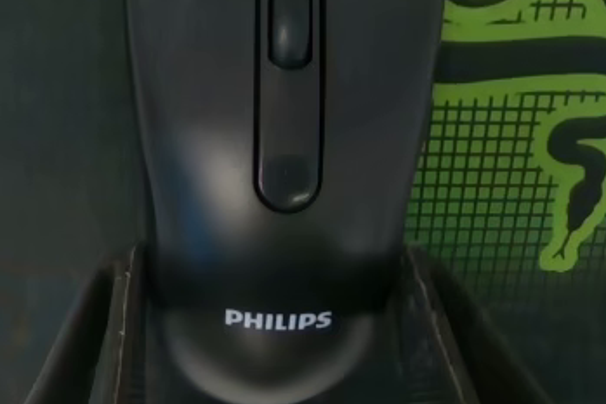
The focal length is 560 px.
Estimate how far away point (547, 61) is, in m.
0.13
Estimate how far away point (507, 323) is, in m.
0.15
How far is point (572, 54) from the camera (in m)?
0.13
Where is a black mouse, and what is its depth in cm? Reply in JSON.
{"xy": [285, 58], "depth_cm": 9.1}
